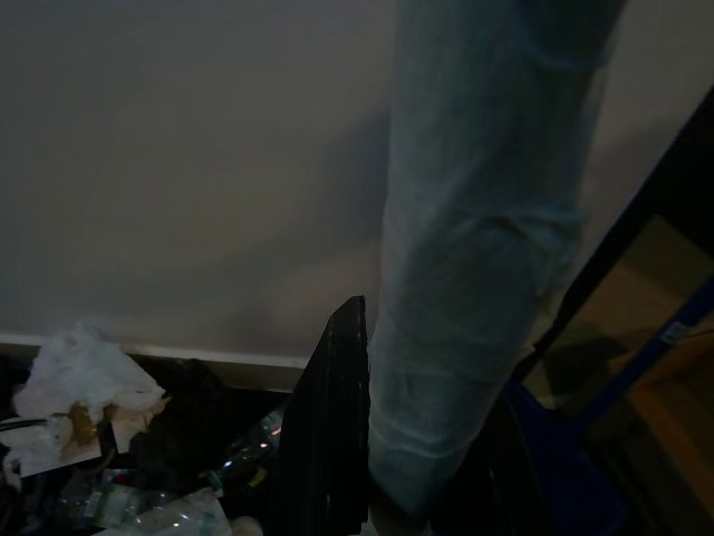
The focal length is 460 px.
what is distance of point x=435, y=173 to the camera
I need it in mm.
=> 54 mm
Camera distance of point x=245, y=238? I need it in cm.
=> 49.9 cm
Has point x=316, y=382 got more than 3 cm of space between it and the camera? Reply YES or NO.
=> YES
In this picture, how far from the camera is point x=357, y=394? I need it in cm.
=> 6.9 cm
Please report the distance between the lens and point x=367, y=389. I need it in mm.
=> 70 mm
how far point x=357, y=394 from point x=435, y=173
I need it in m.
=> 0.035 m
